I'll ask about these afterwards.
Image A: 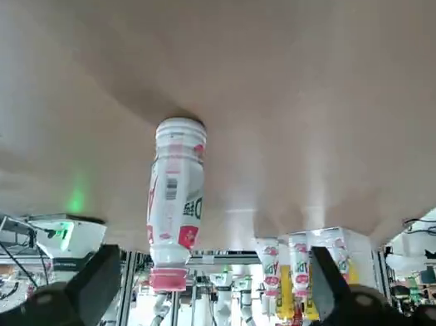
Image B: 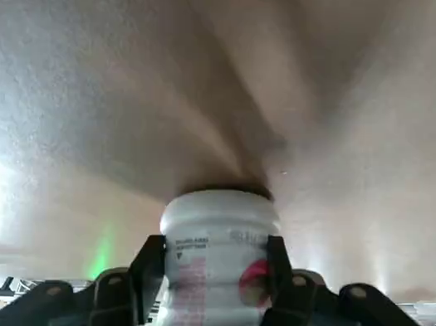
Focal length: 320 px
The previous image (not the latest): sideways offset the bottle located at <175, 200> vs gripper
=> Left by 6.2 cm.
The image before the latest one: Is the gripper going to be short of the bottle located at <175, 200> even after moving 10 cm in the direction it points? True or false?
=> True.
